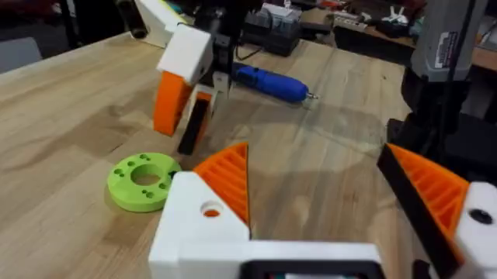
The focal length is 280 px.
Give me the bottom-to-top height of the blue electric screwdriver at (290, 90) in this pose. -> 41 millimetres
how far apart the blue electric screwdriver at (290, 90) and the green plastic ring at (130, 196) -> 367 millimetres
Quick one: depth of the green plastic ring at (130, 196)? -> 323 millimetres
